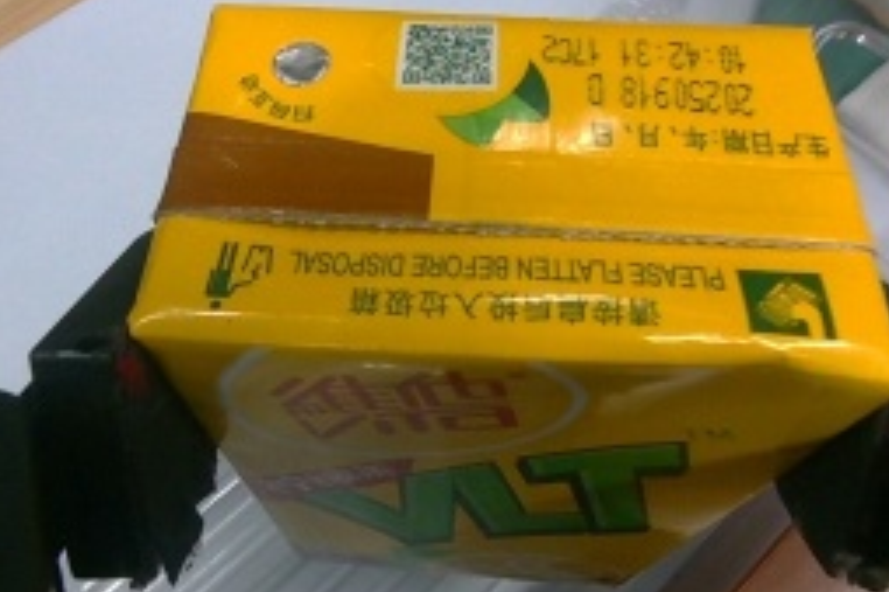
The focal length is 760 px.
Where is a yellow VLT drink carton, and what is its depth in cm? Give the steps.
Position in the image: (512, 324)
Endpoints: (146, 281), (887, 312)
Size in the image = sqrt((887 - 146)**2 + (312 - 281)**2) = 742 px
True size ~ 6.8 cm
Distance = focal length * true size / size in the image = 760 * 6.8 / 742 = 7.0 cm
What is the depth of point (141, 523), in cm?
7.4
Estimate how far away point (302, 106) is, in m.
0.079
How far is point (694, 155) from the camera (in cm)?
7.5
